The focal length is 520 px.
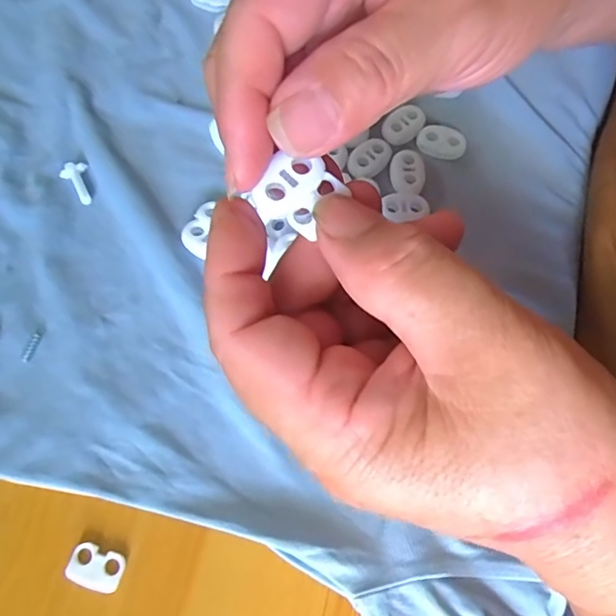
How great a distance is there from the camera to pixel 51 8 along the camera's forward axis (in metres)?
0.26

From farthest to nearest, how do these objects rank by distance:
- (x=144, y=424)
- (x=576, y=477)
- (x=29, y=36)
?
(x=29, y=36)
(x=144, y=424)
(x=576, y=477)

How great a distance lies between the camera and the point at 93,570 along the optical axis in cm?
17.3

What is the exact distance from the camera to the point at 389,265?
4.65 inches

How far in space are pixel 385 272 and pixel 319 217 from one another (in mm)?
28

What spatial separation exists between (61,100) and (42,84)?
16mm

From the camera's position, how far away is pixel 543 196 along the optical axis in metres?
0.23

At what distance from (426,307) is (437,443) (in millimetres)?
29

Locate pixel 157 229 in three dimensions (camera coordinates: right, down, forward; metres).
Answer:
(-0.063, -0.033, 0.216)

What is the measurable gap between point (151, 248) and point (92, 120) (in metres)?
0.07

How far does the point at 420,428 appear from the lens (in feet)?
0.36

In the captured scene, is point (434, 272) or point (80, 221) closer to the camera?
point (434, 272)

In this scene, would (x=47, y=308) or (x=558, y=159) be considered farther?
(x=558, y=159)

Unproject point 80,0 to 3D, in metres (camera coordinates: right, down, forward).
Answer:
(-0.116, -0.156, 0.263)

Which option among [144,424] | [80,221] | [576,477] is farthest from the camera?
[80,221]

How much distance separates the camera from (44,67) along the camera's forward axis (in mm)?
245

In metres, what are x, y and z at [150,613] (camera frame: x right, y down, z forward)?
(-0.053, 0.102, 0.172)

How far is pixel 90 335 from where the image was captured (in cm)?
20.2

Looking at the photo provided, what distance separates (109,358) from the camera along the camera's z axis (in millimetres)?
199

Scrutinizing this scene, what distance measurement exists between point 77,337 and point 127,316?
0.02m

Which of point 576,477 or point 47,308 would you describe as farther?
point 47,308

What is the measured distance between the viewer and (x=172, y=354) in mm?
201
